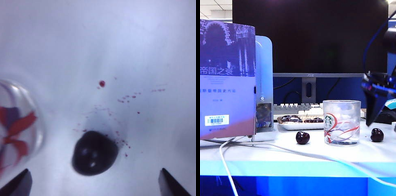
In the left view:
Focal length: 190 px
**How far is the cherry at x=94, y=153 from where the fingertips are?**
About 1.4 centimetres.

